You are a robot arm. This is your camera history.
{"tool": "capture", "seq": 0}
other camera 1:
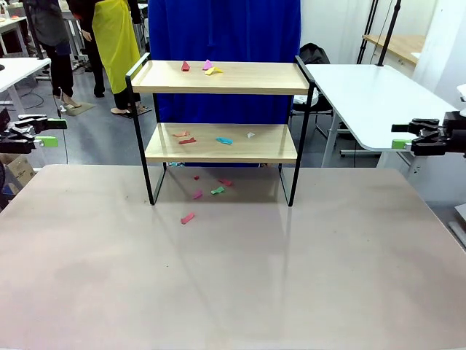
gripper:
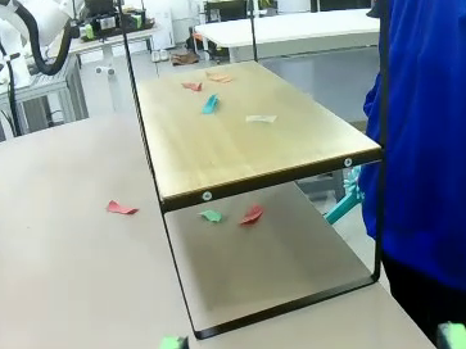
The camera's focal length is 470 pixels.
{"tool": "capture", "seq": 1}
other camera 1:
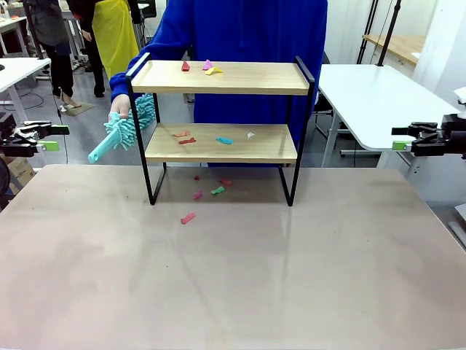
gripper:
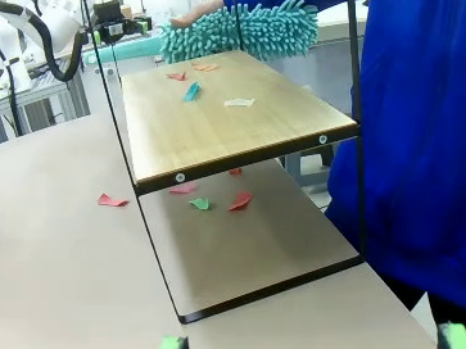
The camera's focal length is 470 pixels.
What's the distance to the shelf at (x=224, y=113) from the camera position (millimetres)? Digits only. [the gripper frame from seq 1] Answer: 478
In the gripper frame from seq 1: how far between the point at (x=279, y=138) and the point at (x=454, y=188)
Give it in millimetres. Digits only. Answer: 223
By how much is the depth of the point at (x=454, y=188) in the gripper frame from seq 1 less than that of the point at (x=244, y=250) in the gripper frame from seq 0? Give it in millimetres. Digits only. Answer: 91
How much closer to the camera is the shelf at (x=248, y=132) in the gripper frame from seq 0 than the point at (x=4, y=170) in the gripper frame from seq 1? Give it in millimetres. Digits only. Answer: 453
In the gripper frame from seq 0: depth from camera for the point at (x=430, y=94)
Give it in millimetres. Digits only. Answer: 524
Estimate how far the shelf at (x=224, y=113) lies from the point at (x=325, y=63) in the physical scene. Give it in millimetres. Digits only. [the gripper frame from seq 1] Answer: 3678
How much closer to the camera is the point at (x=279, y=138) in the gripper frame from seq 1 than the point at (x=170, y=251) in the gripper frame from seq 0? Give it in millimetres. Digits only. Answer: 179
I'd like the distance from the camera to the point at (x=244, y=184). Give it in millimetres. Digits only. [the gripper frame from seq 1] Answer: 676
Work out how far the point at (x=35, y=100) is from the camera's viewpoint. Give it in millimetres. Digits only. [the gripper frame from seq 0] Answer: 2459
